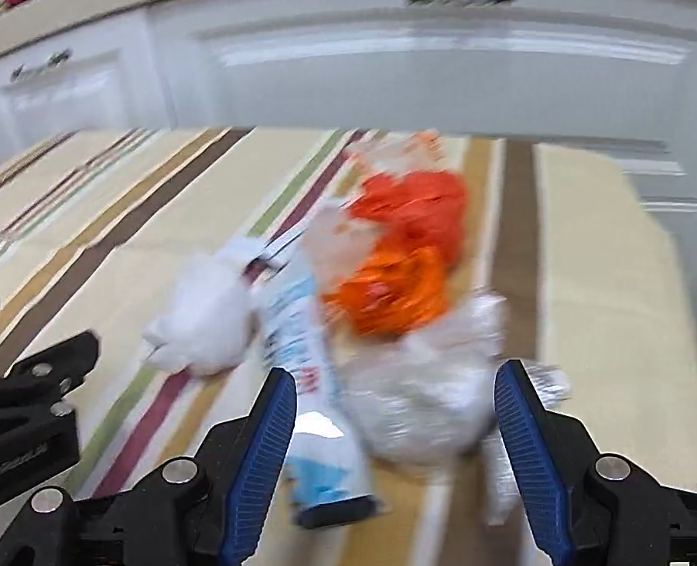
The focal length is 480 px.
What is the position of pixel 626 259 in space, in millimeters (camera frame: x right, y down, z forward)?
(167, -13, 253)

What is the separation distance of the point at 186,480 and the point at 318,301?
14.4 centimetres

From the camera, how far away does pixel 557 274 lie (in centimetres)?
24.9

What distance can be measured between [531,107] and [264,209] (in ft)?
1.259

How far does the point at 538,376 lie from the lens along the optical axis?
19.4 cm

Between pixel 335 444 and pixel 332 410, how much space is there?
16 mm

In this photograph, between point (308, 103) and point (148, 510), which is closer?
point (148, 510)

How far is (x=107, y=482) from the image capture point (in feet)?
0.581

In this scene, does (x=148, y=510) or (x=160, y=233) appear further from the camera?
(x=160, y=233)

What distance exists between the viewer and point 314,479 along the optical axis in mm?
149

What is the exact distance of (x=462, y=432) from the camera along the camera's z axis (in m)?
0.157

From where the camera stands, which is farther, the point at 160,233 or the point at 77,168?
the point at 77,168

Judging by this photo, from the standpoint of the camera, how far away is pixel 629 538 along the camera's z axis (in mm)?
56

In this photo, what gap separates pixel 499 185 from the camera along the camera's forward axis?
33.5 centimetres

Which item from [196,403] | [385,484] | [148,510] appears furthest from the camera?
[196,403]

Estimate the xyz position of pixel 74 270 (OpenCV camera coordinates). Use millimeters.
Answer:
(-203, -7, 310)

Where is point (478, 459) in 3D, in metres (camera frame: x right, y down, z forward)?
(0.049, 0.069, 0.170)

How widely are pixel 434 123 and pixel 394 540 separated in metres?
0.515

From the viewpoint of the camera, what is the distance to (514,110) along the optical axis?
21.27 inches

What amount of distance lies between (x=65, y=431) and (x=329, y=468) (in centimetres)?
8.7

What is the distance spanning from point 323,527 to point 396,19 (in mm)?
519

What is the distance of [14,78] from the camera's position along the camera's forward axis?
55.3cm

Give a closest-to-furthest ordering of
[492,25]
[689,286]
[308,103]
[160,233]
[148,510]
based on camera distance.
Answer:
[148,510], [160,233], [492,25], [308,103], [689,286]
